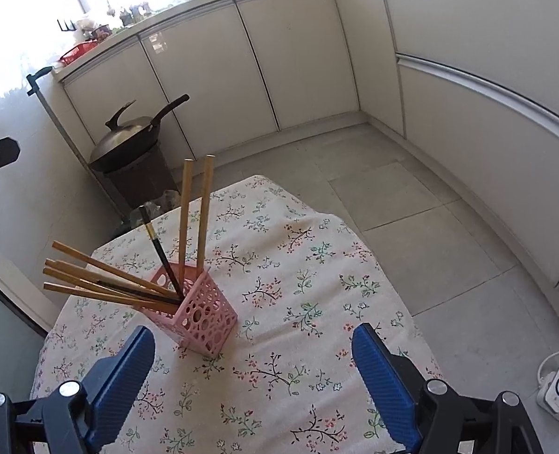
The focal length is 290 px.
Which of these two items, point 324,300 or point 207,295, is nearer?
point 207,295

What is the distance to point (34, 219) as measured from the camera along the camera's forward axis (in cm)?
61.9

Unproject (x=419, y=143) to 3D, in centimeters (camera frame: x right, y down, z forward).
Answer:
(48.4, -29.3, 88.1)

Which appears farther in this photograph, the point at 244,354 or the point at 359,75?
the point at 359,75

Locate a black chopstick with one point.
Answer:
[162,253]

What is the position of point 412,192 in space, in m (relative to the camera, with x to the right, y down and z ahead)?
(0.433, -0.117, 0.860)

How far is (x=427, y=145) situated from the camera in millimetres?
836

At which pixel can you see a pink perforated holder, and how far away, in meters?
(199, 313), 0.290 meters

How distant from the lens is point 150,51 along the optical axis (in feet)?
2.98

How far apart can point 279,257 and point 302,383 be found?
196mm

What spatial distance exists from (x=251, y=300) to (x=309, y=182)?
2.444 ft

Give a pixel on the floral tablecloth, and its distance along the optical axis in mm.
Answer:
[305, 299], 351 mm

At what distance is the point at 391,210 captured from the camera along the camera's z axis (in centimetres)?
82.5

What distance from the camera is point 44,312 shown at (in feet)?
1.50

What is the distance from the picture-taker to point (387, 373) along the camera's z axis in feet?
0.26

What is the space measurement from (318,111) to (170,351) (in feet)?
3.88

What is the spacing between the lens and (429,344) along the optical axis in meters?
0.50

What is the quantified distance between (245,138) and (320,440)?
121.5 cm

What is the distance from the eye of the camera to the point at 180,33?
898 mm

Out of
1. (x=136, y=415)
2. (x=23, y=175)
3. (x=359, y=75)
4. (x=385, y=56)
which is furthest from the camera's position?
(x=359, y=75)
